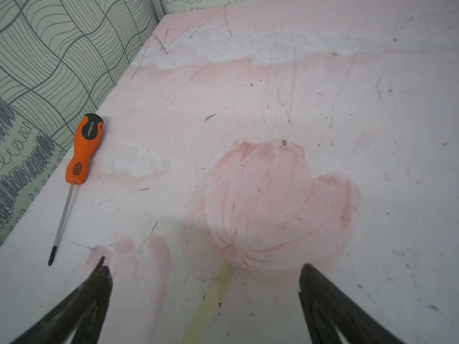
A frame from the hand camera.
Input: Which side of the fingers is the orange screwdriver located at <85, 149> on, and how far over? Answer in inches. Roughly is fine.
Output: 5 in to the left
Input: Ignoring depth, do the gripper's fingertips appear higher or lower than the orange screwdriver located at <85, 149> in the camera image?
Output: lower
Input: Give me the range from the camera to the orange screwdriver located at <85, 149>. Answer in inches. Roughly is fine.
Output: 9 in
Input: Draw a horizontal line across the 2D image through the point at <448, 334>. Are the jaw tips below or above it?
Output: above
